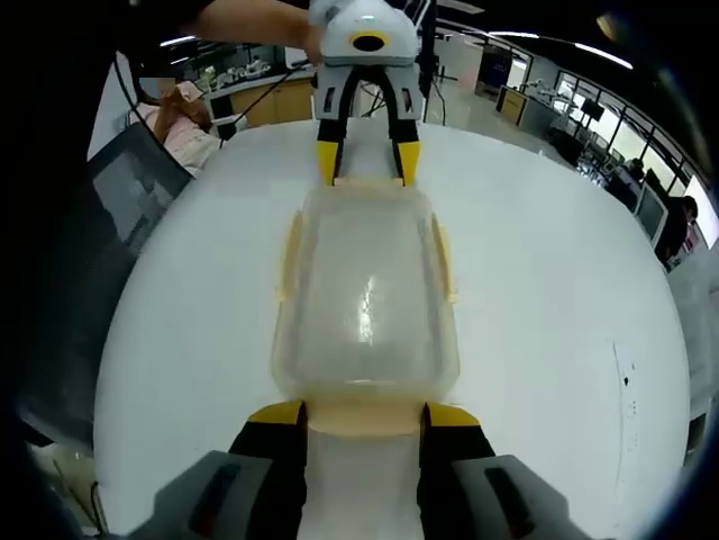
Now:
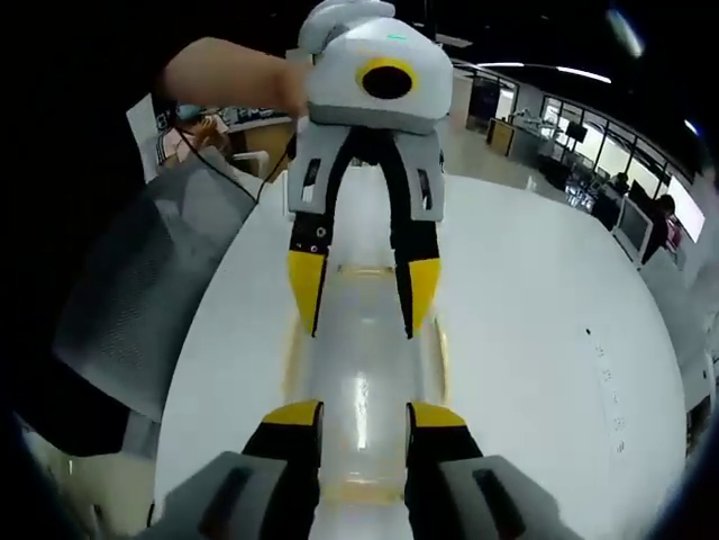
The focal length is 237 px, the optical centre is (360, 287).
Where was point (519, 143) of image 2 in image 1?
[531, 113]
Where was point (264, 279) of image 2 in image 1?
[160, 296]
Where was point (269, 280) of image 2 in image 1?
[164, 298]
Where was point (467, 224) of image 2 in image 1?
[476, 197]
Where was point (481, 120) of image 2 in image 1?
[491, 88]
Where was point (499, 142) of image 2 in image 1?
[509, 110]
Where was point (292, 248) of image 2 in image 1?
moved
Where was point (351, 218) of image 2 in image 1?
[292, 189]
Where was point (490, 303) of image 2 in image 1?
[503, 348]
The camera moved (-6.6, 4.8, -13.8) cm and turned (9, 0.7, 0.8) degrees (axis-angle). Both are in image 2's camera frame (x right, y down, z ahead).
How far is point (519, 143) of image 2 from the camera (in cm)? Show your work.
Match in image 1: (531, 113)
Lens distortion: too large to triangulate
Depth by eye ~ 323.0 cm
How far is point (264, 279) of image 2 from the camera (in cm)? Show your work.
Match in image 1: (160, 296)
Lens distortion: too large to triangulate
Depth by eye ~ 30.1 cm
